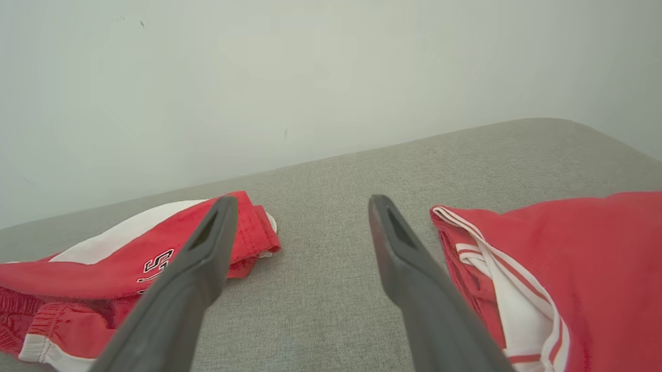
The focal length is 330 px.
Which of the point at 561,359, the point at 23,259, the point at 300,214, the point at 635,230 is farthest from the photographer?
the point at 23,259

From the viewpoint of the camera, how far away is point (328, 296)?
0.837ft

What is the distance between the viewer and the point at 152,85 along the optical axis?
55.1 centimetres

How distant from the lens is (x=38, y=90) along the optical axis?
547mm

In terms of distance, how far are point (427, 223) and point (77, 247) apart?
32.5 centimetres

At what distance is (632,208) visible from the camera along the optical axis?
0.24 metres

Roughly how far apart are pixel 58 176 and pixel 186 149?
0.941ft

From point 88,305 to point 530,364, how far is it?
11.69 inches

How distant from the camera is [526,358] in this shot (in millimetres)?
183

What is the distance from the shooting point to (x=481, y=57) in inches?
21.89

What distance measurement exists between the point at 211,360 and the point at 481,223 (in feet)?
0.72

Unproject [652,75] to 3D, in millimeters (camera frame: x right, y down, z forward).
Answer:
(579, -199, 584)

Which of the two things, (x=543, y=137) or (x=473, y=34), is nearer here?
(x=543, y=137)

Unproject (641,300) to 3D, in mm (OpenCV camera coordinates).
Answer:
(172, 64, 187)

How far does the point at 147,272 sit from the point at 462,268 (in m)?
0.24

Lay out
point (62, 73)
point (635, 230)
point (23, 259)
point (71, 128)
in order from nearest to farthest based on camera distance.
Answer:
point (635, 230)
point (23, 259)
point (62, 73)
point (71, 128)

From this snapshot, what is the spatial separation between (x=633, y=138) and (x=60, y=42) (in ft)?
3.51

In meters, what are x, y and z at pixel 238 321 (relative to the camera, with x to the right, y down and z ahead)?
(-0.070, 0.103, 0.250)

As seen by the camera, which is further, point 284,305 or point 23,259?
point 23,259

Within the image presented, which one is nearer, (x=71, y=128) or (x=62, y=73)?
(x=62, y=73)

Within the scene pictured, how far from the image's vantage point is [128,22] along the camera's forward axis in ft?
1.64

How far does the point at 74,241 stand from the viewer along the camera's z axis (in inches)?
15.37

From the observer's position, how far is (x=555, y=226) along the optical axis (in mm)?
244
